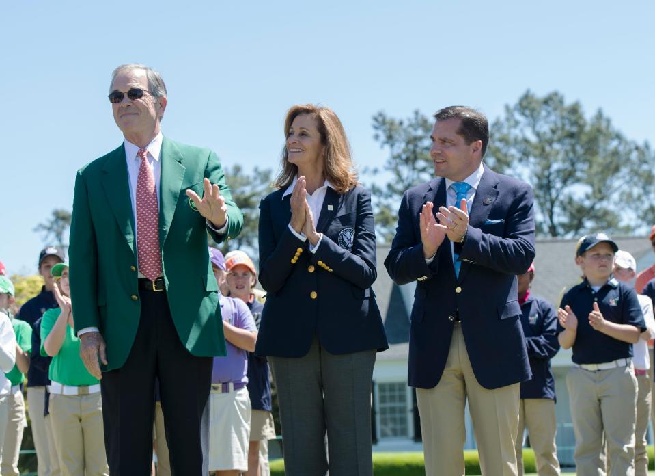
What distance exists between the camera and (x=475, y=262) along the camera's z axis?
5.06 meters

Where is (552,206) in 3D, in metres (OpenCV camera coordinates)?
(13.42, -1.90, 53.44)

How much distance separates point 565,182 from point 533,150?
2.68 meters

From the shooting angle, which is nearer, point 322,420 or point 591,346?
point 322,420

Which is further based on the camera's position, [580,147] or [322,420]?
[580,147]

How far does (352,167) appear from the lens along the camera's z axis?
5422 mm

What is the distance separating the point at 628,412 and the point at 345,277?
14.7ft

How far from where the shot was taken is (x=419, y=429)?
2459 cm

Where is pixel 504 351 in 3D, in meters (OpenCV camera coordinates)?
(1.01, 0.65, 5.13)

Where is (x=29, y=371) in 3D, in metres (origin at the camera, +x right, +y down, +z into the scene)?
(-3.14, 1.40, 9.44)

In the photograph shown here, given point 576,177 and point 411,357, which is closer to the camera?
point 411,357

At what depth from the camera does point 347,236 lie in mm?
5203

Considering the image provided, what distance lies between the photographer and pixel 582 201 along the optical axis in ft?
175

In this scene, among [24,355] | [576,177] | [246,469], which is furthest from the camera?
[576,177]

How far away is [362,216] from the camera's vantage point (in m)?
5.30

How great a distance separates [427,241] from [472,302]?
456 millimetres

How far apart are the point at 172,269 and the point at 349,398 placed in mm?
1225

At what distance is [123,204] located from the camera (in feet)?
15.4

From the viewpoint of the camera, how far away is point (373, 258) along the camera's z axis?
5.21m

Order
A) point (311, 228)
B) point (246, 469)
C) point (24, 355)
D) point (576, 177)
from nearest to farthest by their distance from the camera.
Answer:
point (311, 228), point (246, 469), point (24, 355), point (576, 177)

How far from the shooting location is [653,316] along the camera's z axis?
30.6ft

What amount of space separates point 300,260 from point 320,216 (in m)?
0.30

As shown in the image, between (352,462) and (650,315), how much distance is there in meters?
5.13
